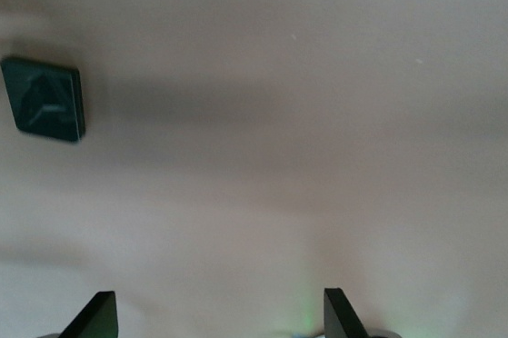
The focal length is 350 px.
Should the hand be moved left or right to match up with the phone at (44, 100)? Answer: Left.
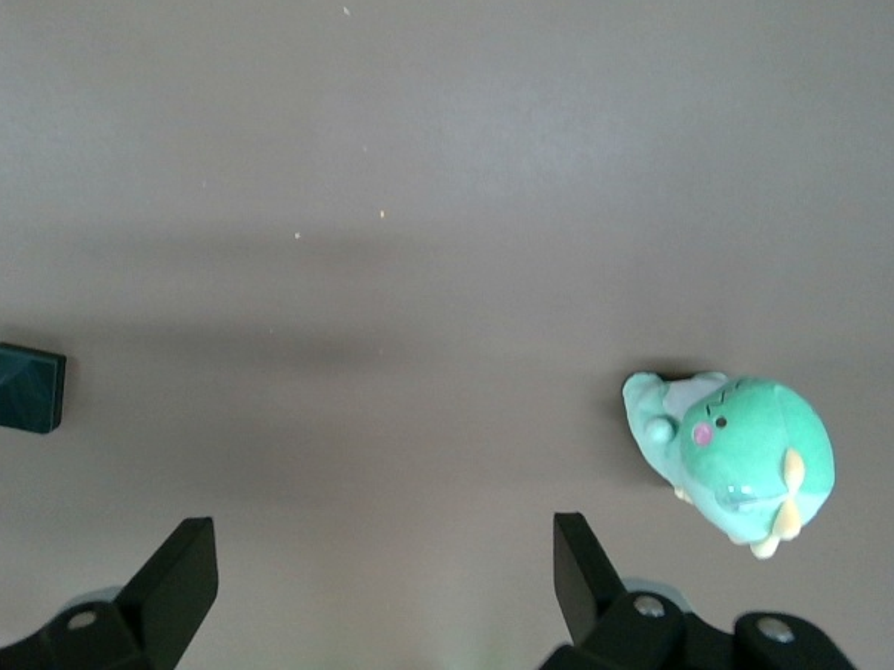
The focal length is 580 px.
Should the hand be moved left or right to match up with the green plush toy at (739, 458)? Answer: Right.
